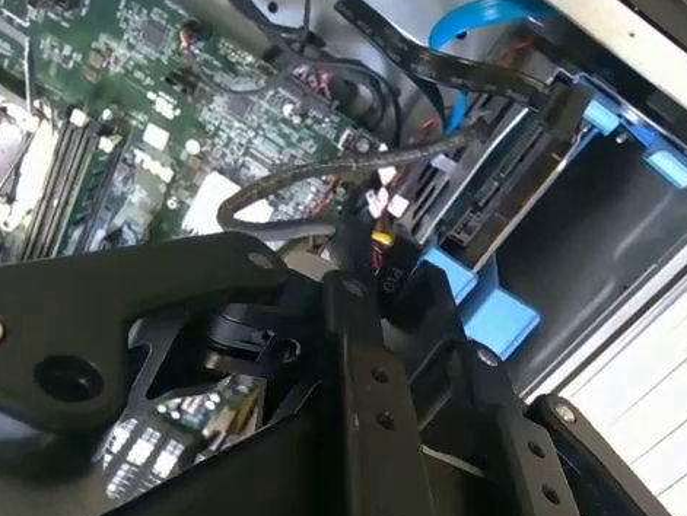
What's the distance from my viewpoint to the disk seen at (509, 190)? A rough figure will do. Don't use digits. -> twenty centimetres
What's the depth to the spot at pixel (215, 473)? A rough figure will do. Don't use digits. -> seven centimetres
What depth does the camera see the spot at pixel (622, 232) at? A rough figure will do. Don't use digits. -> twenty-three centimetres
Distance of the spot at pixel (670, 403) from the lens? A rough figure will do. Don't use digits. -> thirty-nine centimetres
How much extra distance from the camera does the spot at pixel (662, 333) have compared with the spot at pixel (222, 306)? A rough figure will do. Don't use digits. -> twenty-seven centimetres
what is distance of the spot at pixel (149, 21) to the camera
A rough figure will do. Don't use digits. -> thirty-three centimetres
